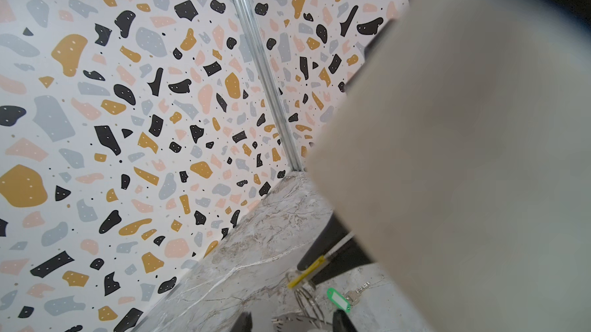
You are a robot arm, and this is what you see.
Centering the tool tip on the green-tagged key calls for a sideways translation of 8.0 cm to the right.
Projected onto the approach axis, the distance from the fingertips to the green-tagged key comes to 20.2 cm.
